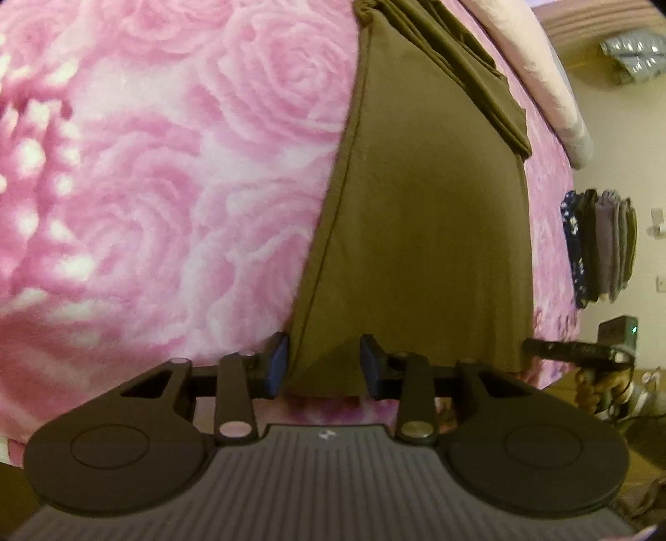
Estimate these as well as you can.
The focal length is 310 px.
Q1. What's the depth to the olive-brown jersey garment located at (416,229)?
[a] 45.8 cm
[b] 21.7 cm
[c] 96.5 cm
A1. [b]

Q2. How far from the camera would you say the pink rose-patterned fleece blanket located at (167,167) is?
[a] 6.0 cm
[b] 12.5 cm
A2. [b]

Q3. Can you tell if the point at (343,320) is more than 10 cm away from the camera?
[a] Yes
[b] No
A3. [a]

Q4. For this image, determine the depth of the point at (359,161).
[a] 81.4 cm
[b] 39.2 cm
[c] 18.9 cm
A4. [c]

